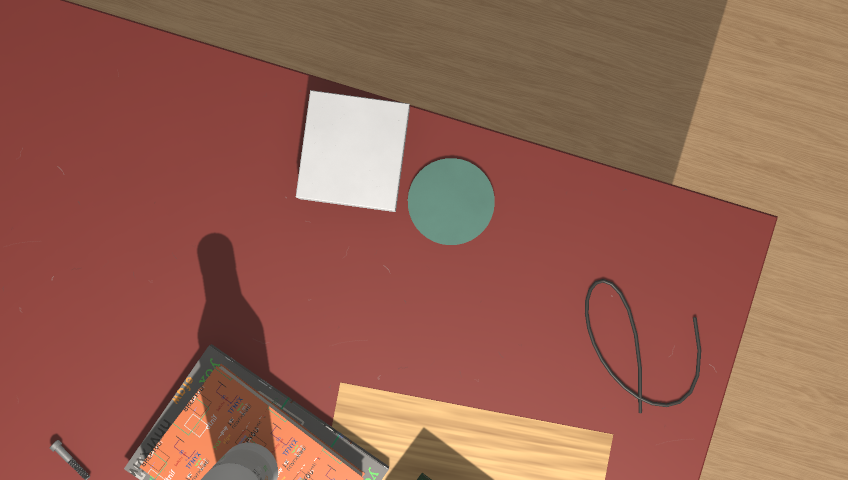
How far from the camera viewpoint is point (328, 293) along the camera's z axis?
1.208 m

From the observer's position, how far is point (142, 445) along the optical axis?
1190 mm

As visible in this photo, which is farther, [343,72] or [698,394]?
[343,72]

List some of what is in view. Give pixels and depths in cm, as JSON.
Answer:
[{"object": "box", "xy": [352, 151], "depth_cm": 116.5}, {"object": "bolt", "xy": [69, 459], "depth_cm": 119.5}]

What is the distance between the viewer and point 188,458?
45.77 inches

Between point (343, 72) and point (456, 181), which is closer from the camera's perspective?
point (456, 181)

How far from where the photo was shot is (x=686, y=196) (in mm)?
1211

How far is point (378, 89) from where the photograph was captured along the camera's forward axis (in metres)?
2.117

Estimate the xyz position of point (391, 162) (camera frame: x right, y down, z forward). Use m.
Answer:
(-0.033, -0.079, 1.165)

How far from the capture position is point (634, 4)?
212.2 cm

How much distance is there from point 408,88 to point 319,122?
3.178 ft

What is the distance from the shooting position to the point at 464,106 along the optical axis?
2118mm

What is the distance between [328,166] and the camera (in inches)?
45.86

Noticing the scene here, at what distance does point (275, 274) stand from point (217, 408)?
5.96 inches

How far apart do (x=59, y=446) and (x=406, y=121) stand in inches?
19.48

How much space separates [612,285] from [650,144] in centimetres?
96.5

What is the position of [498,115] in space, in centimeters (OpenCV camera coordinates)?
(13.7, -23.0, 211.8)

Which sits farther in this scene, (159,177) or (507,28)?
(507,28)
